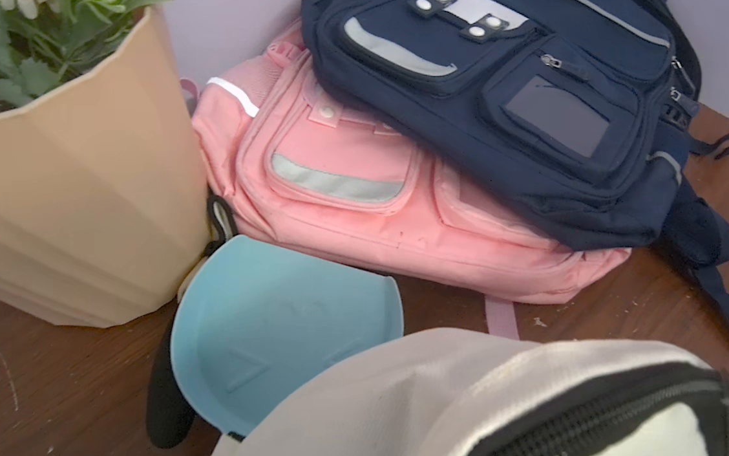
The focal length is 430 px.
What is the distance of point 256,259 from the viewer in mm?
314

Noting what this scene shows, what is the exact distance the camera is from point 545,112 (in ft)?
1.111

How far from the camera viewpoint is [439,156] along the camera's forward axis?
0.345m

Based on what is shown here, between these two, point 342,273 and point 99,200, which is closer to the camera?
point 99,200

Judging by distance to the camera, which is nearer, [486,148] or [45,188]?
[45,188]

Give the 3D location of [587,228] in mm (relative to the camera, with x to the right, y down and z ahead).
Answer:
(167, 1, 310)

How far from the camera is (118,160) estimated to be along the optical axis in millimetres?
235

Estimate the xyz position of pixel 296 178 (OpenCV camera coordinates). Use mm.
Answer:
(-50, -33, 339)

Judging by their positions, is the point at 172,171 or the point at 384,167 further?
the point at 384,167

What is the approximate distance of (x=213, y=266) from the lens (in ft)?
1.004

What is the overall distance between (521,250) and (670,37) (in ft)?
1.048

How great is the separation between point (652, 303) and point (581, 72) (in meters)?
0.199

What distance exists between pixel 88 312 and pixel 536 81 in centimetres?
37.3

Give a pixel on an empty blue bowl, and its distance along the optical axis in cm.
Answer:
(269, 333), 30.1 cm

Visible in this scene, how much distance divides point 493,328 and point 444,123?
0.155 metres

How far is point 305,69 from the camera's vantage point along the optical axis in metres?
0.419

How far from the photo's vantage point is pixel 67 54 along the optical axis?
0.791 ft

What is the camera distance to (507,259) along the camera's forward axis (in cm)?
32.2
